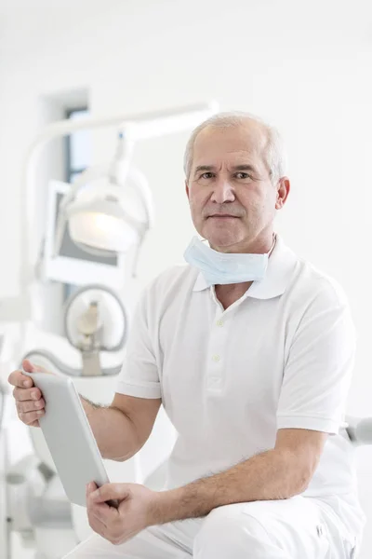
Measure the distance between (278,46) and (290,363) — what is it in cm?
227

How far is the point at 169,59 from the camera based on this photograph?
3.60 metres

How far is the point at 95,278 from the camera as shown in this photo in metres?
2.75

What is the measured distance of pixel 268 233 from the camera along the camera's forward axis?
1556 mm

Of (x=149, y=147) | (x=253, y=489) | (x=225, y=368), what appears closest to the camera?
(x=253, y=489)

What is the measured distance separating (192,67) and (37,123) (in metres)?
1.08

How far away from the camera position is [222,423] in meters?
1.44

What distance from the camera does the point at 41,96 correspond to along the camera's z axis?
4.08 meters

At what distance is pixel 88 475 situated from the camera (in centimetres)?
124

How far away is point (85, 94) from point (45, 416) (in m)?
3.04

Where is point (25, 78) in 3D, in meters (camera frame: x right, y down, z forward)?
(-0.94, -1.17, 4.09)

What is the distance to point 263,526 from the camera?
111cm

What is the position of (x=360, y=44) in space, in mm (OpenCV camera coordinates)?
(758, -1020, 3043)

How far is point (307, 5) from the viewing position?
10.5 feet

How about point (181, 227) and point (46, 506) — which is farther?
point (181, 227)

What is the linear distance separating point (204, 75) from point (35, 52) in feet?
3.84

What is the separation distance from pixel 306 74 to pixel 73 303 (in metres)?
1.52

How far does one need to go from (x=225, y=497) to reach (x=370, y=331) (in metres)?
1.84

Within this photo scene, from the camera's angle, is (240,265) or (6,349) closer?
(240,265)

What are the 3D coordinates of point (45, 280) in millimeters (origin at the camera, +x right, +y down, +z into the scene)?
(-516, 5, 2566)

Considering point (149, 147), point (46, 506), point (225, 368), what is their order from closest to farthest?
point (225, 368), point (46, 506), point (149, 147)

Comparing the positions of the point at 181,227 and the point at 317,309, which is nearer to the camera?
the point at 317,309

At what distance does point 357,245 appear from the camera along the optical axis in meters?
2.94
